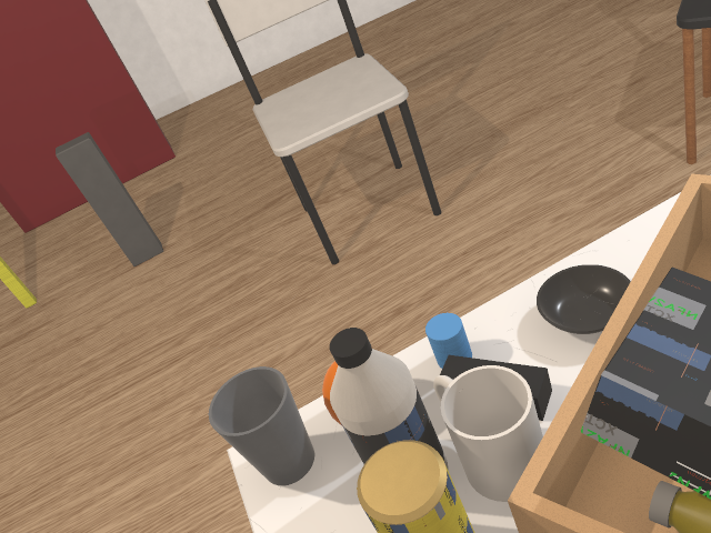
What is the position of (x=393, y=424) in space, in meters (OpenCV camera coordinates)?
(0.030, 0.123, 0.529)

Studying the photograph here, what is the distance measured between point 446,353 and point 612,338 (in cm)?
16.8

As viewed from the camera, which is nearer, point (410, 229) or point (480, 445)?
point (480, 445)

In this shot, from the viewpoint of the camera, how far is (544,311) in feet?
2.263

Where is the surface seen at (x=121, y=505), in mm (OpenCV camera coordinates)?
(-611, 625, 1779)

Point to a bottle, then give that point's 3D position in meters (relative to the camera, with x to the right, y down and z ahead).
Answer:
(377, 396), at (0.017, 0.099, 0.519)

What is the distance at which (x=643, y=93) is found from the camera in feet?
7.934

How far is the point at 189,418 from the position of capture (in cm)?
194.1

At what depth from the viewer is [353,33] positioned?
2.252m

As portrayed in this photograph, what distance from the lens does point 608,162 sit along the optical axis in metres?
2.190

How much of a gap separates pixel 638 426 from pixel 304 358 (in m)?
1.581

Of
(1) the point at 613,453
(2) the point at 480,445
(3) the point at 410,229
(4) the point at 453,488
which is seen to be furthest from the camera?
(3) the point at 410,229

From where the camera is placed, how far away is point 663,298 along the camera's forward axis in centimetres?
50.6

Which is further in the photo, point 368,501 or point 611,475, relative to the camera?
point 611,475

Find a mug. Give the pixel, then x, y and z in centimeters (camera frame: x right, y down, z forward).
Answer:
(488, 414), at (11.8, 13.2, 60.6)

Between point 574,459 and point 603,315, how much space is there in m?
0.187

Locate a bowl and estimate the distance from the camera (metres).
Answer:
(581, 298), 0.706 metres

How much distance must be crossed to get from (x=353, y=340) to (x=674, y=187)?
5.844 ft

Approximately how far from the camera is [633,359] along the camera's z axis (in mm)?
447

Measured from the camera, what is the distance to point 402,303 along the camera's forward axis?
2.008 meters

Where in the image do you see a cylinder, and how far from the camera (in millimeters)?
(447,338), 665 millimeters
